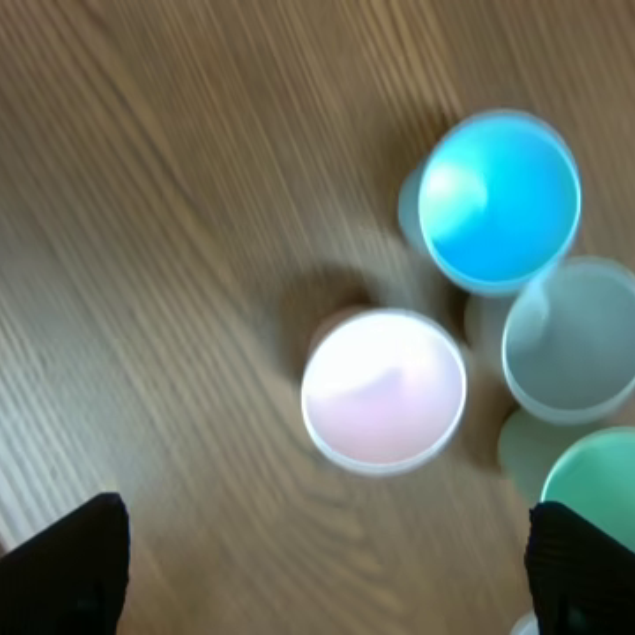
If a bug swapped left and right in a detector, which object would it wrongly call the left one, the pale blue cup at (x=491, y=196) or the green cup at (x=607, y=470)?
(1) the pale blue cup (2) the green cup
2
Which of the green cup at (x=607, y=470) or the pale blue cup at (x=491, y=196) has the larger y coordinate if y increases downward in the image?
(1) the green cup (2) the pale blue cup
1
Suppose you tipped the photo onto its side so its top edge faced right. Which of the pale blue cup at (x=491, y=196) or the green cup at (x=607, y=470) would sit nearer the right edge?
(1) the pale blue cup (2) the green cup
1
If something struck the green cup at (x=607, y=470) on its right as seen in the photo, would the green cup at (x=607, y=470) move toward the edge or the middle of the frame?
(1) the edge (2) the middle
2
